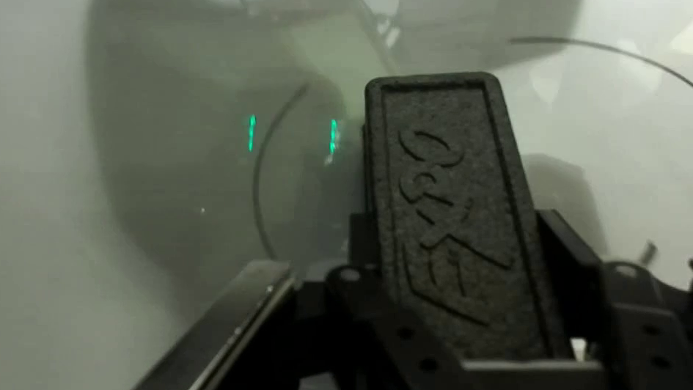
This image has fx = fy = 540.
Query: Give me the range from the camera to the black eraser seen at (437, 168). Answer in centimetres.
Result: ~16.6 cm
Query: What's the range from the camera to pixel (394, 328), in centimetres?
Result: ~9.5 cm
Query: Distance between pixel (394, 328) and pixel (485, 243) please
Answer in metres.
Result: ~0.064 m
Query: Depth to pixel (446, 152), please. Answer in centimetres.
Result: ~16.9 cm
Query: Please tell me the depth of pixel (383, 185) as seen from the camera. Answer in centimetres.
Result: ~16.2 cm
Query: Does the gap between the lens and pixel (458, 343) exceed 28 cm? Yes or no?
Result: no
